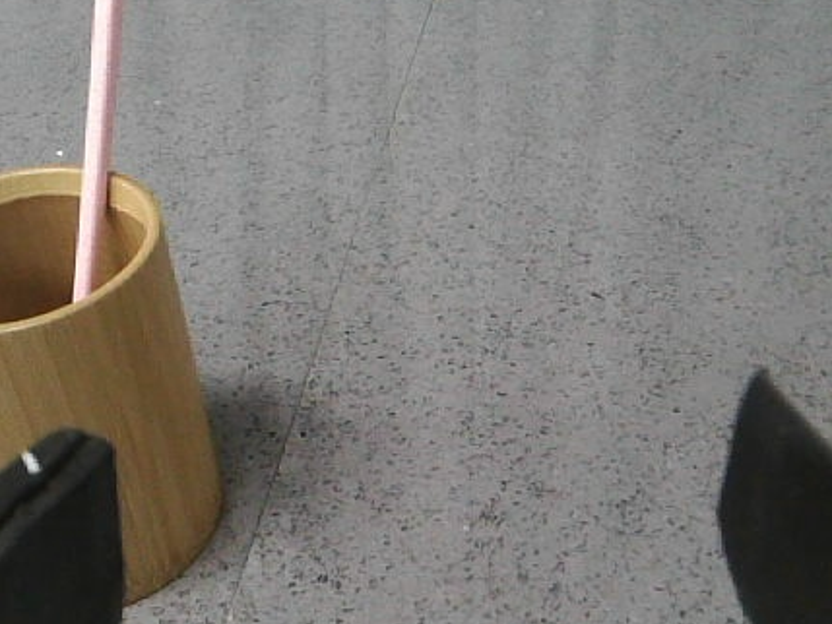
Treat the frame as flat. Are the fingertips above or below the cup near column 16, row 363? below
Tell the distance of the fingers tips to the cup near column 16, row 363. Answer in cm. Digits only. 17.6
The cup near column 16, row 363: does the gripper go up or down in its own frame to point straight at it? down
